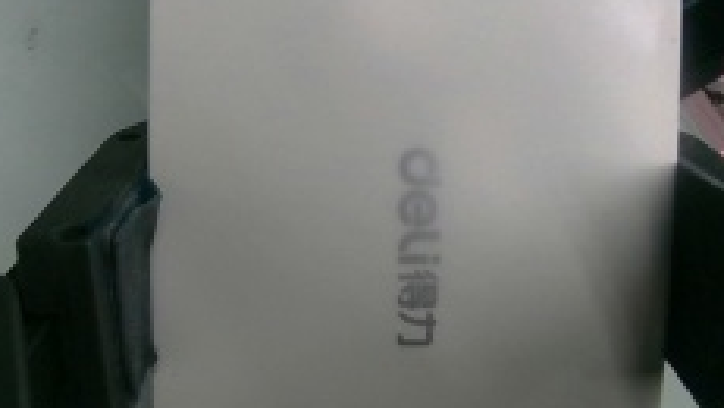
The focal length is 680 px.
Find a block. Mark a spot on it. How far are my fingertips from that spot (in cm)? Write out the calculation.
Where the fingertips would meet: at (394, 183), depth ≈ 11.2 cm
Block: at (415, 130), depth ≈ 8.0 cm
Forward = object depth − fingertip depth = 8.0 − 11.2 = -3.2 cm
Right of the fingertips ≈ 0.0 cm
Down from the fingertips ≈ -0.8 cm
Total distance = √(forward² + right² + down²) = √((-3.2)² + 0.0² + (-0.8)²) = 3.3 cm
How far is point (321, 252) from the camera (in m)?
0.081
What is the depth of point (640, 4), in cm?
8.0
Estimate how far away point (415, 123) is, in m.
0.080
